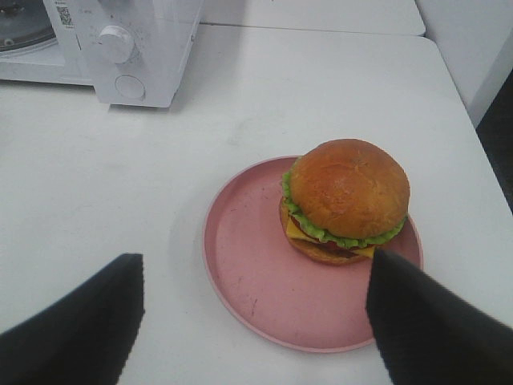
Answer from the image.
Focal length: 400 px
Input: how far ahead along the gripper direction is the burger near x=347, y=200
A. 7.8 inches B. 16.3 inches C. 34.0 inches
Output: A.
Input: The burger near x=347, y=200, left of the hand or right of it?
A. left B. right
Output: B.
